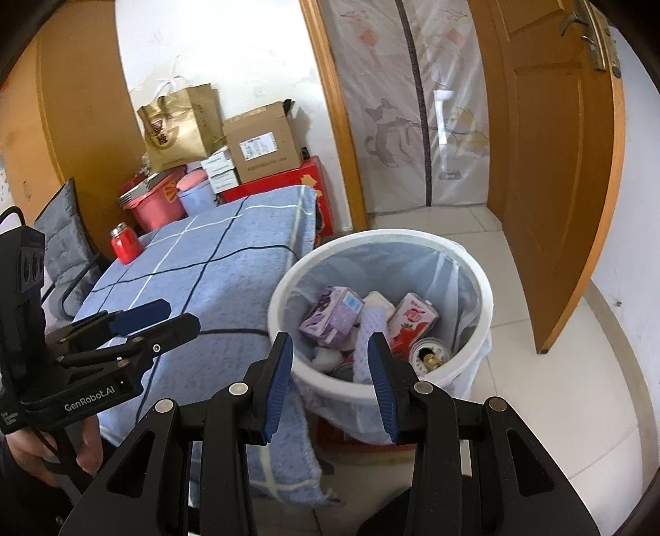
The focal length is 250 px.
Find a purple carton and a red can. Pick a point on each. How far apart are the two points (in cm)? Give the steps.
Purple carton: at (338, 309), depth ≈ 30.0 cm
Red can: at (124, 240), depth ≈ 51.7 cm
Offset across the image ≈ 57.6 cm
Depth offset = 51.7 - 30.0 = 21.7 cm
Distance = sqrt(offset across the image^2 + depth offset^2) = sqrt(57.6^2 + 21.7^2) = 61.6 cm
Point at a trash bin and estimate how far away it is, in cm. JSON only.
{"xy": [395, 263], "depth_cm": 35.6}
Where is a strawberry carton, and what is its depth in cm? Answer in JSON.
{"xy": [416, 317], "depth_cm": 31.1}
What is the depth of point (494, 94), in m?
0.795
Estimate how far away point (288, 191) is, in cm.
57.0
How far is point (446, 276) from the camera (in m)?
0.301
